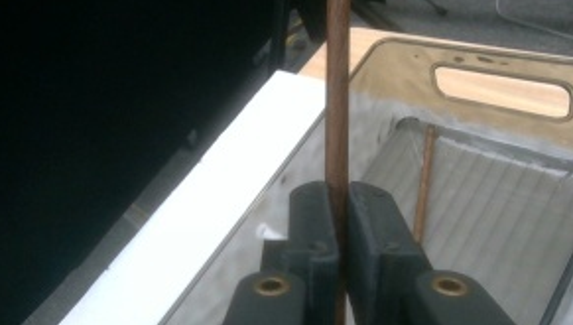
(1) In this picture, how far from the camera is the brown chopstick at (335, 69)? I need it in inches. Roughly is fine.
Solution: 4 inches
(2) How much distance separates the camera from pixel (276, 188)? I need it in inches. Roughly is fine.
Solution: 10 inches
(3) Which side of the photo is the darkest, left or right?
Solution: the left side
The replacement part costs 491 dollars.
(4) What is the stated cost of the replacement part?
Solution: 491 dollars
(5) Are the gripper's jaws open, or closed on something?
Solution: closed on something
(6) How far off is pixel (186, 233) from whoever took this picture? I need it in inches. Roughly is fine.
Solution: 14 inches
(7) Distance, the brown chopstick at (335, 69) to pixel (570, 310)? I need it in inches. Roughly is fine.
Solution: 8 inches
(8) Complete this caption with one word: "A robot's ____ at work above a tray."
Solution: gripper
